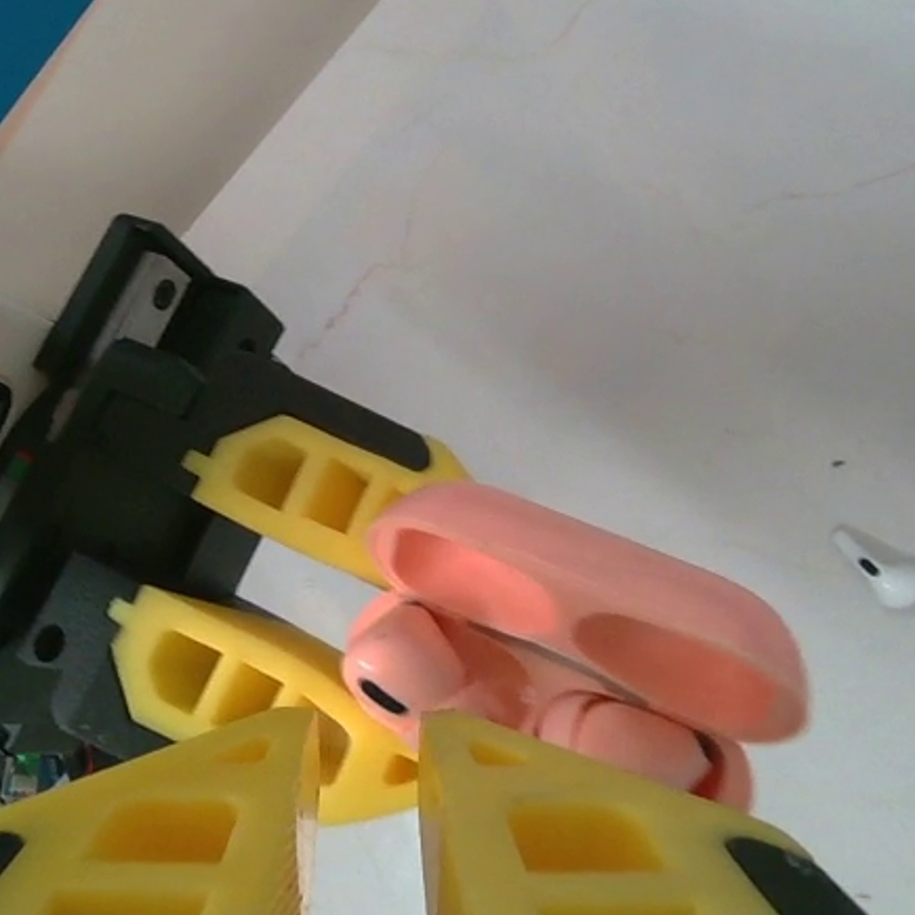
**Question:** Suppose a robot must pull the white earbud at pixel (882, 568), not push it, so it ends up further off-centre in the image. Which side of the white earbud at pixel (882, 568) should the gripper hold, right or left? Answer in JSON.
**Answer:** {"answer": "right"}

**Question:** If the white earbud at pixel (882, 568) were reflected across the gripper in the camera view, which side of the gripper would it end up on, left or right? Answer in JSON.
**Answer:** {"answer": "left"}

